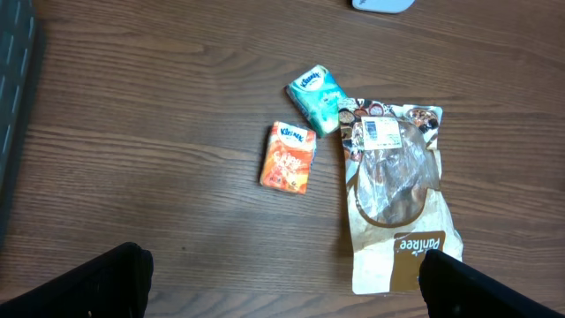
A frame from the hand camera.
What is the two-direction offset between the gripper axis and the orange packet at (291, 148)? right by 0.9 cm; down by 5.7 cm
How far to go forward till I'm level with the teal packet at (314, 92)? 26.8 cm
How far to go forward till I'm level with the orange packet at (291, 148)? 22.2 cm
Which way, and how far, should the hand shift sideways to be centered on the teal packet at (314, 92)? right by 3.6 cm
